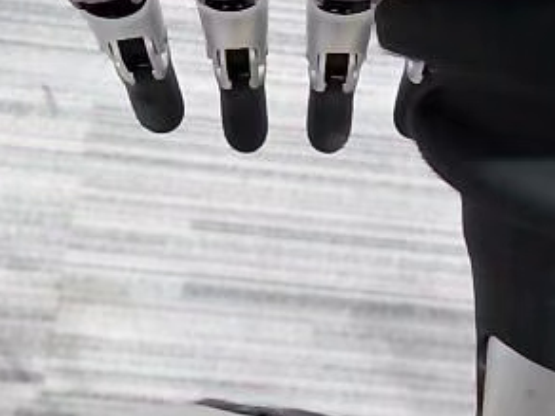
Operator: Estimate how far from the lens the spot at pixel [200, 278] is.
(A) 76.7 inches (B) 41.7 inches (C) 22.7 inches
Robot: (C)
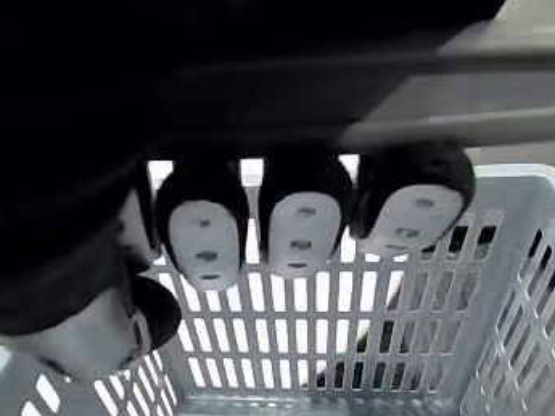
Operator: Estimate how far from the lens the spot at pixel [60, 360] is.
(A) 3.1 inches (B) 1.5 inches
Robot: (A)
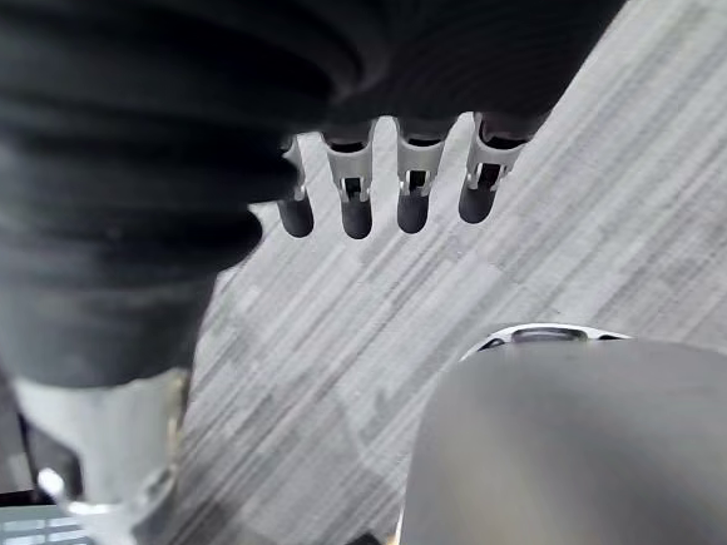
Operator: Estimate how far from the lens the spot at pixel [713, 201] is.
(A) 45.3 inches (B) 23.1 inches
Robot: (B)
